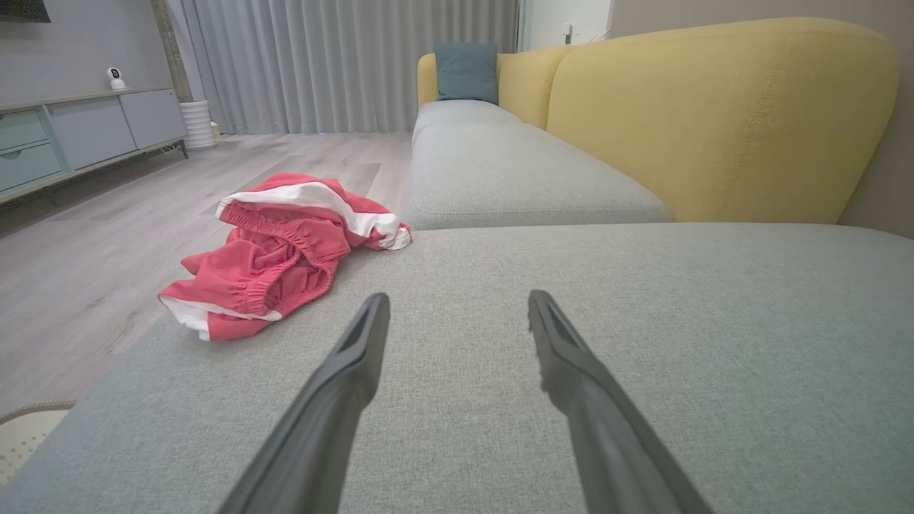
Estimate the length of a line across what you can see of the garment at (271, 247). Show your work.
Physical size ≈ 22.5 cm
Endpoints: (168, 308), (359, 196)
Size in the image = √((359 - 168)² + (308 - 196)²) = 221 px
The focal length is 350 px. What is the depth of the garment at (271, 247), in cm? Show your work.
Depth = focal length × physical size / size in the image = 350 × 22.5 / 221 = 35.6 cm
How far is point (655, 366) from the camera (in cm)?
25.8
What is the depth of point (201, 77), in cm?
316.1
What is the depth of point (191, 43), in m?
3.036
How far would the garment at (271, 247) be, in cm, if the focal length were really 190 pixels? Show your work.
Depth = focal length × physical size / size in the image = 190 × 22.5 / 221 = 19.3 cm
